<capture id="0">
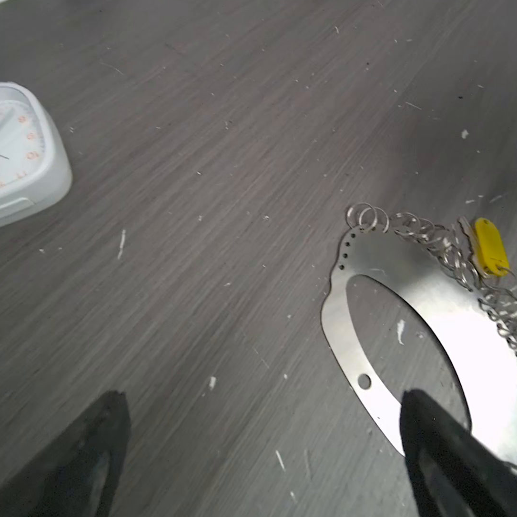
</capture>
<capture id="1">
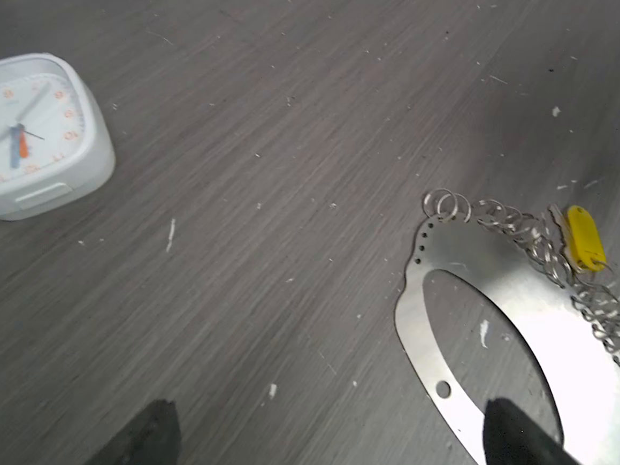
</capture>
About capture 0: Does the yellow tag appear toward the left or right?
right
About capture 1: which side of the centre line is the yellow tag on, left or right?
right
